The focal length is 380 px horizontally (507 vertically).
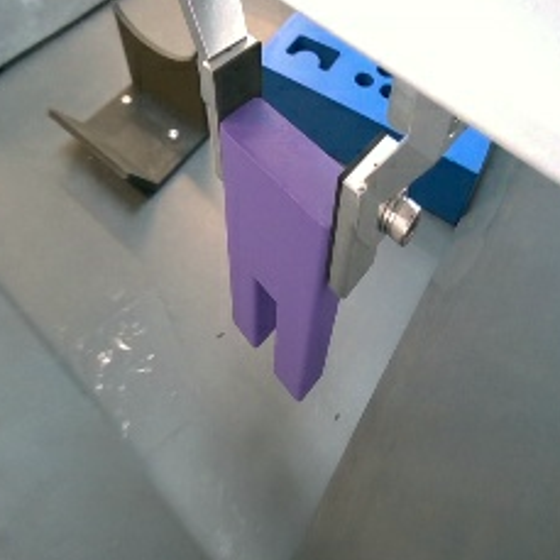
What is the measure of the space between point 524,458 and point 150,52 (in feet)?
1.321

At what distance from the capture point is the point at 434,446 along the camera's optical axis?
0.211 metres

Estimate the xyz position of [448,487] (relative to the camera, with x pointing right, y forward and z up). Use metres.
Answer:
(0.084, 0.190, -0.078)

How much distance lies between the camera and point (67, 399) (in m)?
0.263

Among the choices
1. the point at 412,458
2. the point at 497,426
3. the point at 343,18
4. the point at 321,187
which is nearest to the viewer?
the point at 343,18

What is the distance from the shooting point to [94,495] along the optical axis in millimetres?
221

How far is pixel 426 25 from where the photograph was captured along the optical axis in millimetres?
70

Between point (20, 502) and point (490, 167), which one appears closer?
point (20, 502)

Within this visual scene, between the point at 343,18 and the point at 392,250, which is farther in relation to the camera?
the point at 392,250

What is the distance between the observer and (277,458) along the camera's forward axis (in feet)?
0.867

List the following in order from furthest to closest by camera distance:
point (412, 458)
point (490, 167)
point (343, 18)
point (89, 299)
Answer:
point (490, 167), point (89, 299), point (412, 458), point (343, 18)

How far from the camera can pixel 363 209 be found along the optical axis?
10.3 cm

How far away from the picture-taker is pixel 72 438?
24.2cm

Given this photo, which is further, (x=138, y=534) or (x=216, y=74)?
(x=138, y=534)

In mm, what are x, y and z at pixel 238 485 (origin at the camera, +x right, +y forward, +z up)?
(-28, 256, -105)

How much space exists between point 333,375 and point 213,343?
0.314ft

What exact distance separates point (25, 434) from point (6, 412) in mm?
18

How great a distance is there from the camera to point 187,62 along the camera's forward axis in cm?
35.9

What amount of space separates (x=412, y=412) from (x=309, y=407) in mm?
74

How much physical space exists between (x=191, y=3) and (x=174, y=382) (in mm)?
215

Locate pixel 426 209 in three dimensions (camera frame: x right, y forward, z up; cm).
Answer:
(13.9, 36.3, 5.0)

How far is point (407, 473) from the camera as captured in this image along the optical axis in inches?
8.33

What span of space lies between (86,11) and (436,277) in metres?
0.525
